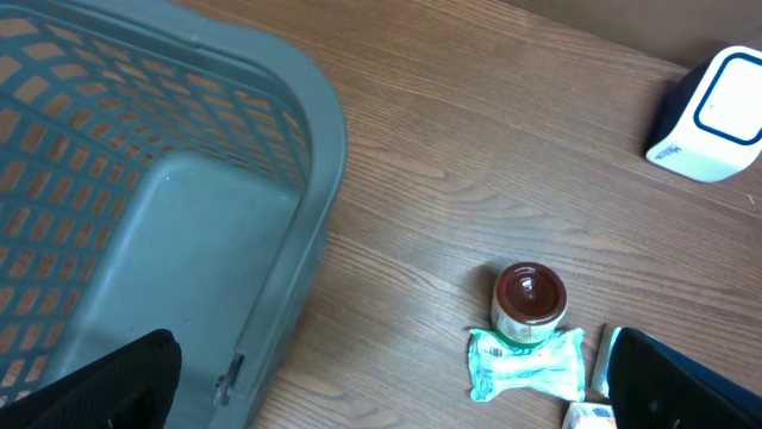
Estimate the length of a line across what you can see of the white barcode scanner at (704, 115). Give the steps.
Physical size ≈ 13.4 cm
Endpoints: (704, 64), (704, 181)
Size in the image = 181 - 64 = 117 px
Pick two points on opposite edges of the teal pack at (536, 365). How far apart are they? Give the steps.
Physical size ≈ 11.9 cm
Endpoints: (469, 365), (584, 365)
Size in the image = 584 - 469 = 115 px
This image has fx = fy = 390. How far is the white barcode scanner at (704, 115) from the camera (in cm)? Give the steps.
Depth = focal length * physical size / size in the image = 390 * 13.4 / 117 = 44.7 cm
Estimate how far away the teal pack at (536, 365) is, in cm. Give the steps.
Depth = focal length * physical size / size in the image = 390 * 11.9 / 115 = 40.4 cm
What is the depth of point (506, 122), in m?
0.490
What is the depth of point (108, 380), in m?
0.072
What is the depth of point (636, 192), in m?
0.471
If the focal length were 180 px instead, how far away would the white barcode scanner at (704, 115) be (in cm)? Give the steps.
Depth = focal length * physical size / size in the image = 180 * 13.4 / 117 = 20.6 cm
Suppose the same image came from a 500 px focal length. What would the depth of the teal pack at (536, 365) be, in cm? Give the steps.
Depth = focal length * physical size / size in the image = 500 * 11.9 / 115 = 51.7 cm
